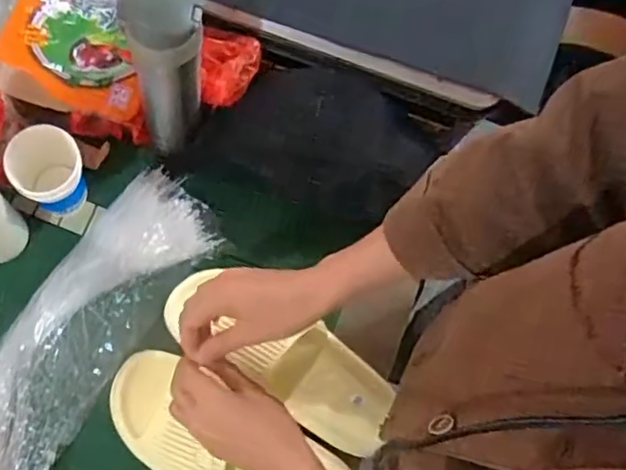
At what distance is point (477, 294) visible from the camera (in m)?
0.419

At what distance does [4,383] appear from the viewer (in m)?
0.553

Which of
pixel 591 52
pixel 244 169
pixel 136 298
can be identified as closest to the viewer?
pixel 136 298

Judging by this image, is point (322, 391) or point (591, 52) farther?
point (591, 52)

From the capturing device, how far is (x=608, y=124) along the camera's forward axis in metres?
0.380

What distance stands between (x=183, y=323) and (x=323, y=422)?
0.206 m

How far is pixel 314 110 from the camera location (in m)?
0.663

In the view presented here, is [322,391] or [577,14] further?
[577,14]

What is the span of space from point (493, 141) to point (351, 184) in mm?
286

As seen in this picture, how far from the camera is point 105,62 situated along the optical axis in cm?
59.4

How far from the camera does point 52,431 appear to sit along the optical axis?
55.9cm

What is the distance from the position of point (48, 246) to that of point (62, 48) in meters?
0.222

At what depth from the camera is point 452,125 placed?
686 millimetres

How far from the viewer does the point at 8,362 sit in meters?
0.562

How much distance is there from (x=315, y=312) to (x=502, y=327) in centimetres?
13.4

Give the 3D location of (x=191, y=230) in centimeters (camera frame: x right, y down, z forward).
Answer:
(-13.4, -0.4, 63.4)

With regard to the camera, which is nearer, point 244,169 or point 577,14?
point 244,169

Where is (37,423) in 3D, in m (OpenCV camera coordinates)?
(-0.280, 0.192, 0.555)

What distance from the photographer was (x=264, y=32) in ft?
2.111

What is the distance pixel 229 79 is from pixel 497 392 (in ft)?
1.323

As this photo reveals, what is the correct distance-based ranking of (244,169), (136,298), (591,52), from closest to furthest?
1. (136,298)
2. (244,169)
3. (591,52)

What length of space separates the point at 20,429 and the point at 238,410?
252 millimetres

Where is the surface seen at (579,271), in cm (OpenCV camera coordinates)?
(12.2, 1.9, 31.4)
